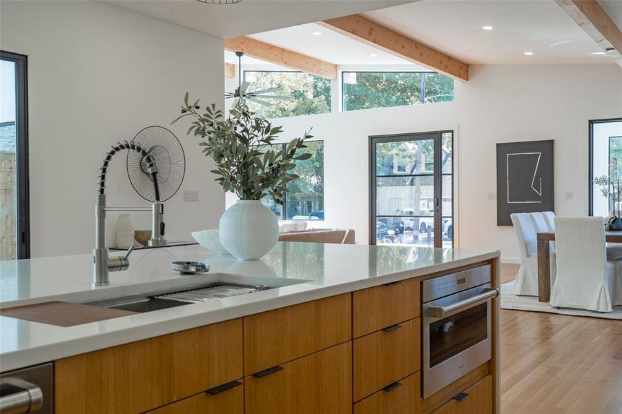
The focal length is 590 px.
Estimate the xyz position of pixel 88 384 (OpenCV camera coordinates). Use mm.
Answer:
(-368, 293, 971)

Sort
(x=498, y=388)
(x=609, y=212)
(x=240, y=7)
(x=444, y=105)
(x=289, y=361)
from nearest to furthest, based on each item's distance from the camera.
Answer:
(x=289, y=361) < (x=498, y=388) < (x=240, y=7) < (x=609, y=212) < (x=444, y=105)

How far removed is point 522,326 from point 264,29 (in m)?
3.38

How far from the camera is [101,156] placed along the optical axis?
4.70m

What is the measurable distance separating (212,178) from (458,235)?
531cm

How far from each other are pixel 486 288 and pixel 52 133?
3.39 metres

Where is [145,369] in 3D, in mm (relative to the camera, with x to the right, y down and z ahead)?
(-300, 295, 1067)

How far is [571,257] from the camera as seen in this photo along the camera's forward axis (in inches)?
212

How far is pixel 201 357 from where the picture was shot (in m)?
1.18

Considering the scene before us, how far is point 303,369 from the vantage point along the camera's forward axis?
1457mm

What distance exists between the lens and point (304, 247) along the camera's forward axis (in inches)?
110

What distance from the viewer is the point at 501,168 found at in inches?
363

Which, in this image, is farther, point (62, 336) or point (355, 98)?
point (355, 98)

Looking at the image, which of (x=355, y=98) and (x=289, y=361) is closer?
(x=289, y=361)

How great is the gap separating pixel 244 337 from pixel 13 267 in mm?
1184

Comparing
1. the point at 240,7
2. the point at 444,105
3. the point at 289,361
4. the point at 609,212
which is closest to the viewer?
the point at 289,361

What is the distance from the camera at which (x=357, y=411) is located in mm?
1672

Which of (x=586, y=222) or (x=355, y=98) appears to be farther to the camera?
(x=355, y=98)

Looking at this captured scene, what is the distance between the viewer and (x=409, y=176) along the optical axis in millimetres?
10023

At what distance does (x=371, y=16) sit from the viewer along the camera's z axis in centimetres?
688

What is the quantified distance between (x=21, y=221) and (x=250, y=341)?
348 cm

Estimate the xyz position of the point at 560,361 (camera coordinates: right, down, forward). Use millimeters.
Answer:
(1600, 995, 3779)

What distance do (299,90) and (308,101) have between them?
0.30m
